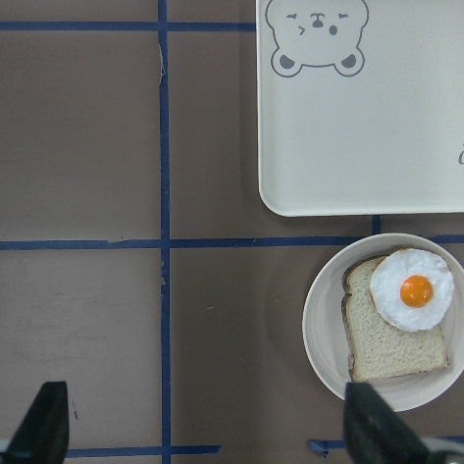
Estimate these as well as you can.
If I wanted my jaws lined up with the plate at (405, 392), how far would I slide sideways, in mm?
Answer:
right by 252 mm
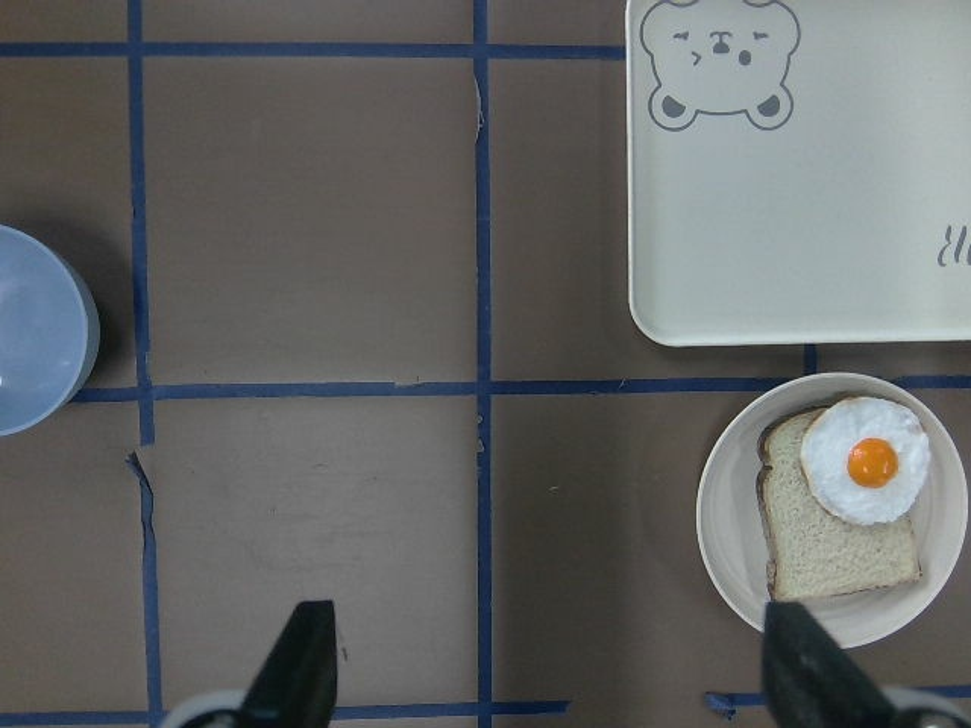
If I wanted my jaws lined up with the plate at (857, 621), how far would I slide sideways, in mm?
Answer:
right by 251 mm
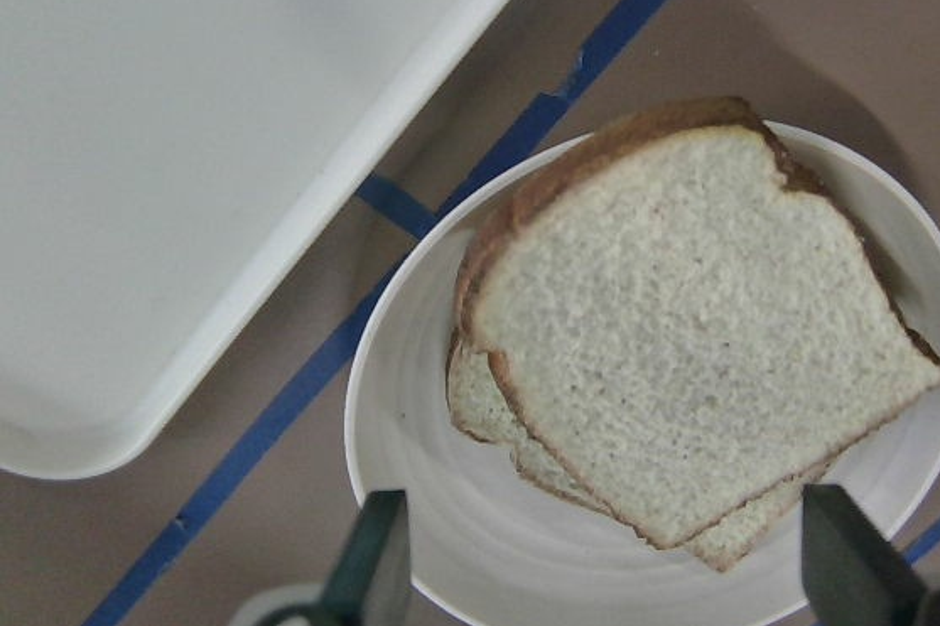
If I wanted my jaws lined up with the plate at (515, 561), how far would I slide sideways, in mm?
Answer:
left by 22 mm
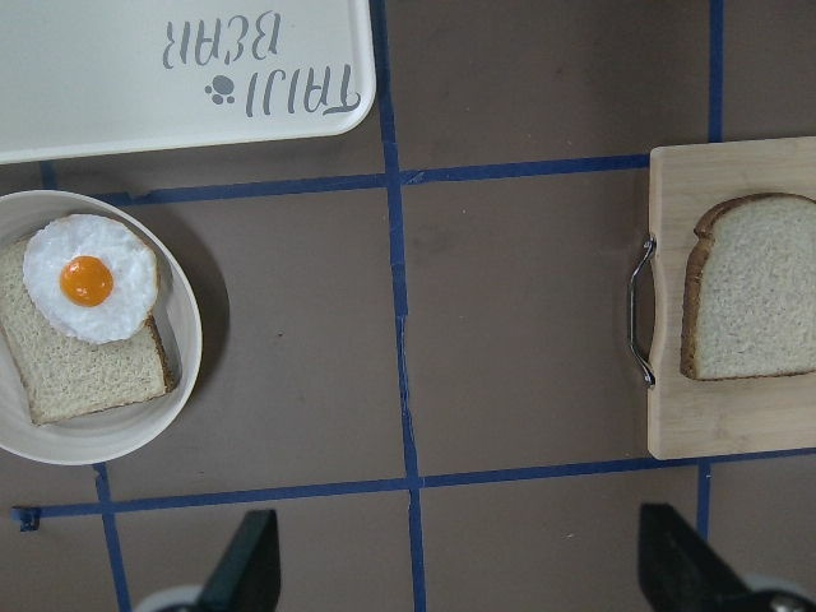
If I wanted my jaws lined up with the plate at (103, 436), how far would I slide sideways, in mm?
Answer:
left by 241 mm
